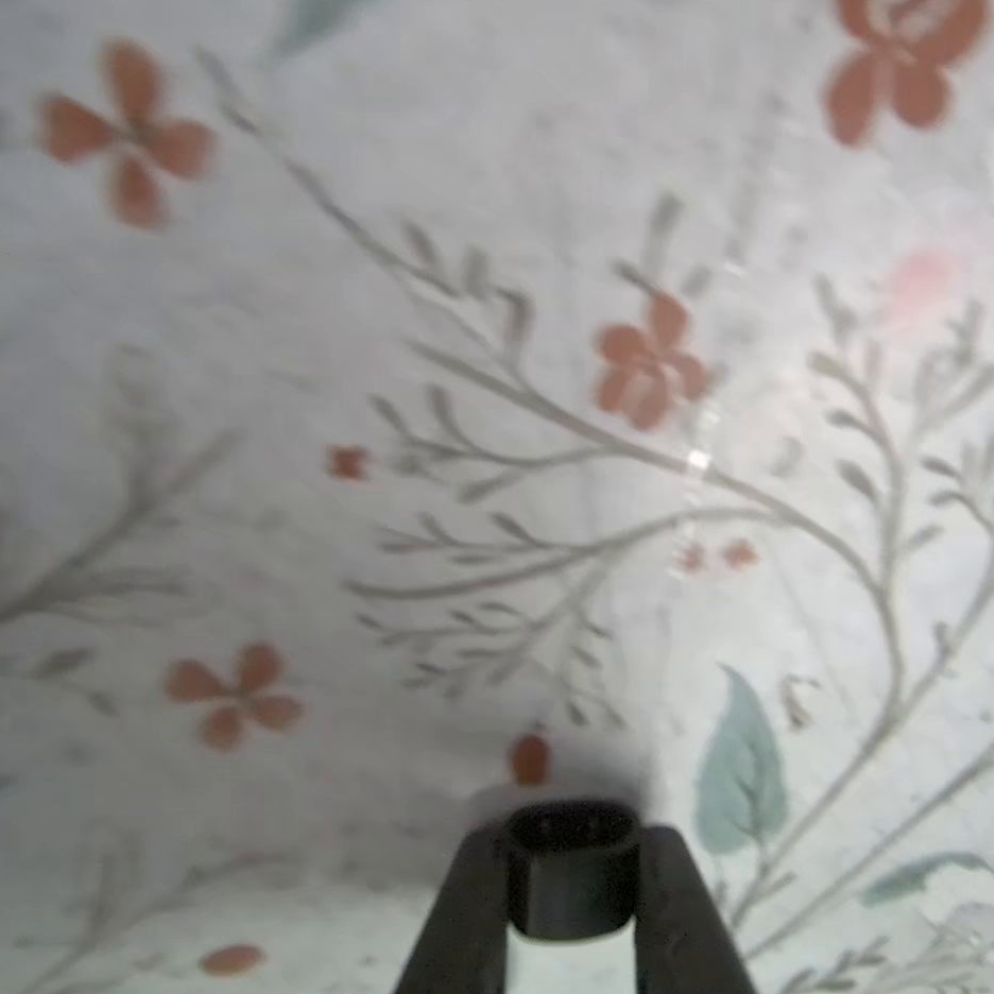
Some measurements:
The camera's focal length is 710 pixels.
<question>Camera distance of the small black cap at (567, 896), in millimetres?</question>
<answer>~87 millimetres</answer>
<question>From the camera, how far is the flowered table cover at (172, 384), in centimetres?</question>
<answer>~7.0 centimetres</answer>
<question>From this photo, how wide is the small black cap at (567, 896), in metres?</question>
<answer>~0.016 metres</answer>
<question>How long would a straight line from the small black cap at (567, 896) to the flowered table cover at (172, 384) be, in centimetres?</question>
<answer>~7.0 centimetres</answer>
